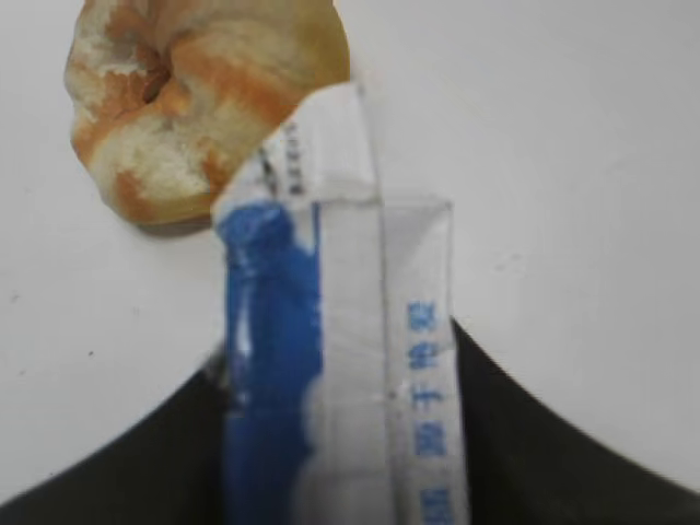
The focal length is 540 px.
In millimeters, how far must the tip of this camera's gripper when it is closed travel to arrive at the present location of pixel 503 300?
64

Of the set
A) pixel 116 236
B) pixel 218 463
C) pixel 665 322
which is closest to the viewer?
pixel 218 463

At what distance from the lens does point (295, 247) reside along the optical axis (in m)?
0.07

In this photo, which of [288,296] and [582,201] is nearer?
[288,296]

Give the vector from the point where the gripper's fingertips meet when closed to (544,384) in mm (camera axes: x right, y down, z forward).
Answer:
(56, 15, 33)

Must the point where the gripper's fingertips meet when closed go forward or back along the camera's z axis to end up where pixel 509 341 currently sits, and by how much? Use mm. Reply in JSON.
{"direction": "forward", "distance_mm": 38}

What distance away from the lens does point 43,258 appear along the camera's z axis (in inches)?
7.58

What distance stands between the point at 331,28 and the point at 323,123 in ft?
0.33

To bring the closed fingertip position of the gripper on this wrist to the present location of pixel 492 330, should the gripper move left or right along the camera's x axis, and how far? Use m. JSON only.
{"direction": "right", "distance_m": 0.043}

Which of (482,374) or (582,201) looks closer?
(482,374)

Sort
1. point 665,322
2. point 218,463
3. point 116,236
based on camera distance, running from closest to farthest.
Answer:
point 218,463 < point 665,322 < point 116,236

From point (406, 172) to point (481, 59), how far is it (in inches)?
2.01

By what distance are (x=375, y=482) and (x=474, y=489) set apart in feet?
0.05

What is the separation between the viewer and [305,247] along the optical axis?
7.4cm

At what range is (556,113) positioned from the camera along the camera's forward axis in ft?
0.59

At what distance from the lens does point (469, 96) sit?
0.618 feet

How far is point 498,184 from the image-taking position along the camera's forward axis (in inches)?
6.92

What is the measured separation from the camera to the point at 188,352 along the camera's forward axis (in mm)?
173

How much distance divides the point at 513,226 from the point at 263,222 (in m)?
0.12

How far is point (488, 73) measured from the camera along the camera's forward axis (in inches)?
7.49

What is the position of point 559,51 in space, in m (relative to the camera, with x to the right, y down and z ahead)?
(0.072, -0.067, 0.189)

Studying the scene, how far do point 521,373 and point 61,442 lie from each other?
143 mm

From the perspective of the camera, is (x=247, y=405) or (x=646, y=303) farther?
(x=646, y=303)

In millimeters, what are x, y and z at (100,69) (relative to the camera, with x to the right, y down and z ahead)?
(-90, -62, 194)

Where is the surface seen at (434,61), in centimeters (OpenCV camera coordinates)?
(3.0, -6.6, 19.5)

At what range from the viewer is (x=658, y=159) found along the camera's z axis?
171 mm
